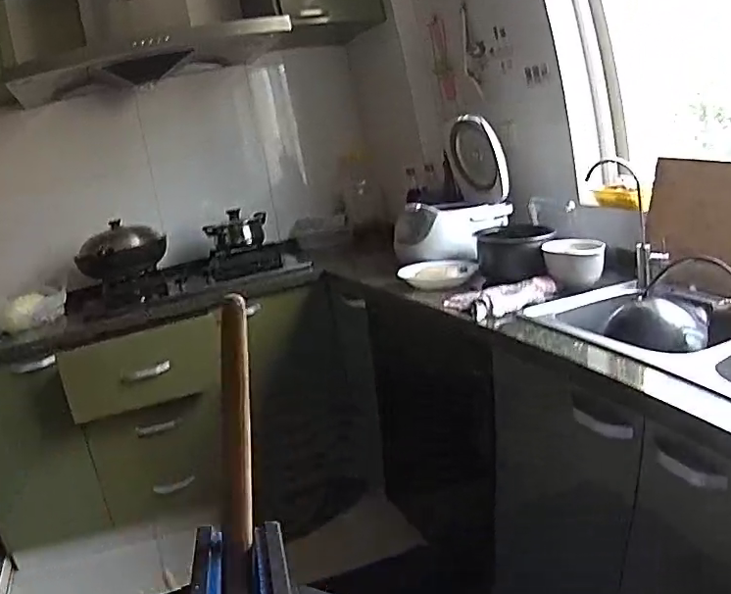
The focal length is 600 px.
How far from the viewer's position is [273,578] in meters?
0.093

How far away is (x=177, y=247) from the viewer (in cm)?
228.9

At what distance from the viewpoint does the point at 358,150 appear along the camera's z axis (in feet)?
8.331

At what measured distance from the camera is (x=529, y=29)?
5.243 feet

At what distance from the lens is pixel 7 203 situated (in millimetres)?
1994

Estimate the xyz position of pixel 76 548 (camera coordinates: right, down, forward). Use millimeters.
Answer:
(-976, 855, 1770)

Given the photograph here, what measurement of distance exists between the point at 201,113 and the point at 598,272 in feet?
5.389

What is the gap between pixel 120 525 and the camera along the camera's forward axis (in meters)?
1.825

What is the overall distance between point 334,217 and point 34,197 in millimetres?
1194

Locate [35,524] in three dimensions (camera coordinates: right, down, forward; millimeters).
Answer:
(-1095, 752, 1702)

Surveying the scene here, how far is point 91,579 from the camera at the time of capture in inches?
65.52

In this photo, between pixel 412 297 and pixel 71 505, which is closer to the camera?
pixel 412 297

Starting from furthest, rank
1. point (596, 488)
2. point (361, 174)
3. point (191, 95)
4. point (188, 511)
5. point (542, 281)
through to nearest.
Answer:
1. point (361, 174)
2. point (191, 95)
3. point (188, 511)
4. point (542, 281)
5. point (596, 488)

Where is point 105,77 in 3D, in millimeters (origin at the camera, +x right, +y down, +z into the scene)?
(-870, -816, 1916)

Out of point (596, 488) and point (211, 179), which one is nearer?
point (596, 488)

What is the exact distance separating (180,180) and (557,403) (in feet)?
5.773

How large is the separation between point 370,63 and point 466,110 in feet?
1.805

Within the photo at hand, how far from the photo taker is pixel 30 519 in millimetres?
1691

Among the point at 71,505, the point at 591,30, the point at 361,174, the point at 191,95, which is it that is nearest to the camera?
the point at 591,30

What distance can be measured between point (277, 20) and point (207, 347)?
1.109m

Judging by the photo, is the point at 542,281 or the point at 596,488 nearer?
the point at 596,488

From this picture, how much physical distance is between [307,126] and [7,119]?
120.2cm

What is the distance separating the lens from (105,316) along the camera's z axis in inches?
68.89
